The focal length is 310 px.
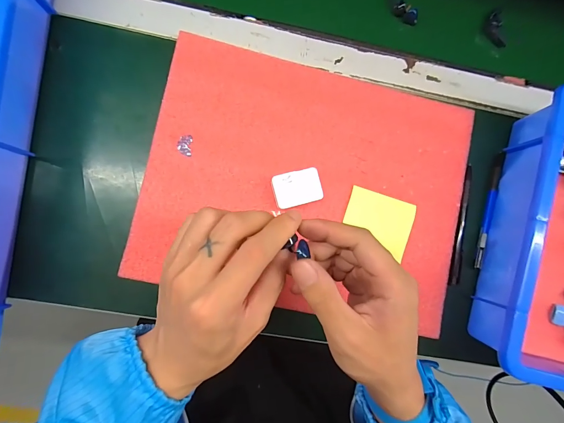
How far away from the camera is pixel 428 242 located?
353 mm

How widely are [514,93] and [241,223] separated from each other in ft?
1.283

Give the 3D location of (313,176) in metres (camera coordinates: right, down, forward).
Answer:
(0.033, -0.037, 0.330)

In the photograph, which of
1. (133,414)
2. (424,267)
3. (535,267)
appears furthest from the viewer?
(424,267)

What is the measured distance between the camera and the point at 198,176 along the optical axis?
1.083 feet

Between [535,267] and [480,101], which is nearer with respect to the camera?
[535,267]

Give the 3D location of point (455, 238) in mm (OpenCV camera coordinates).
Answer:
(200, 31, 358)

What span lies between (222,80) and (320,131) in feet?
0.396

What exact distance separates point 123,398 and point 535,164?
1.377 feet

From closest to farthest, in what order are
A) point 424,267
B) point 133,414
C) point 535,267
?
point 133,414, point 535,267, point 424,267

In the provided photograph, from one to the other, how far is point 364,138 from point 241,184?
14.8 cm

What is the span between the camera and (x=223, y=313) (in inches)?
7.22

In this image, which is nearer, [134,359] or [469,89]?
[134,359]

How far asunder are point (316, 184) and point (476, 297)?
0.741ft

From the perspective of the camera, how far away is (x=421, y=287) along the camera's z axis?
35.1 cm

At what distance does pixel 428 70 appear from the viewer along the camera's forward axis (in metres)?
0.371

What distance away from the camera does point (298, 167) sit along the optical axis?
13.52 inches

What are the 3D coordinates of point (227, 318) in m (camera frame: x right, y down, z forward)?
(-0.033, 0.064, 0.185)

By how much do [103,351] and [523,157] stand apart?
17.43 inches

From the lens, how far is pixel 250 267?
0.189 metres

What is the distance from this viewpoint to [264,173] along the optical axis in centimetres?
33.8

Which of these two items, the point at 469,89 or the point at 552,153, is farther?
the point at 469,89

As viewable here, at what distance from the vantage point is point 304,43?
1.177 ft
